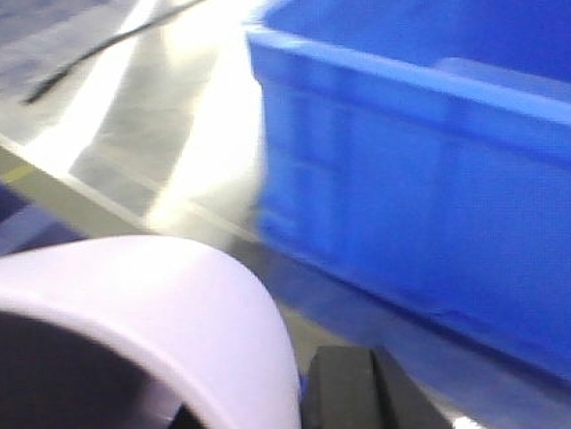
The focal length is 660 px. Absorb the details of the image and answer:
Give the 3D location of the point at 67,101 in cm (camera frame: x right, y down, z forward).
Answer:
(-20.9, -10.8, 63.1)

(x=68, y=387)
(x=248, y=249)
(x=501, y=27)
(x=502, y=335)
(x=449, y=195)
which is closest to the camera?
(x=68, y=387)

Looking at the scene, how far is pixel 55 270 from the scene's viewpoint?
0.318 ft

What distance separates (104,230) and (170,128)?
0.13m

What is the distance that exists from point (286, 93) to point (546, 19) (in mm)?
318

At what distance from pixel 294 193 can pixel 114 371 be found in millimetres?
262

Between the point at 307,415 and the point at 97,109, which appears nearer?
the point at 307,415

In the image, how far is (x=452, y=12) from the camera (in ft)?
1.90

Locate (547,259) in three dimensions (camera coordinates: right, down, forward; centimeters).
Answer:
(13.0, 2.2, 32.4)

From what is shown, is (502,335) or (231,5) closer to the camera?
(502,335)

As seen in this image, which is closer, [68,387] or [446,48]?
[68,387]

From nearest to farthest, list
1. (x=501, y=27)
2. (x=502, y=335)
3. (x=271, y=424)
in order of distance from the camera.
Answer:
(x=271, y=424), (x=502, y=335), (x=501, y=27)

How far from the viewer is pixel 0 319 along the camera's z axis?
13.6cm

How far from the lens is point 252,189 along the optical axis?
1.664 feet

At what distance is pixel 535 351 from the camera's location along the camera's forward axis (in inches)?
14.25

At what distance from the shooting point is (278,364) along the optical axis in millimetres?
112

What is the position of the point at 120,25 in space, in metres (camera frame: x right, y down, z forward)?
(-0.191, -0.219, 0.765)

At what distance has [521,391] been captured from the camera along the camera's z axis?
0.35 metres

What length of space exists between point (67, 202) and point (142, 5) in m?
0.38

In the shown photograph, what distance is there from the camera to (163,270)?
4.37 inches

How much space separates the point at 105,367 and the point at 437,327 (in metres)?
0.27

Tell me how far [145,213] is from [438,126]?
25.1cm

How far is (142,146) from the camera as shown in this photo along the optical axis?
566mm
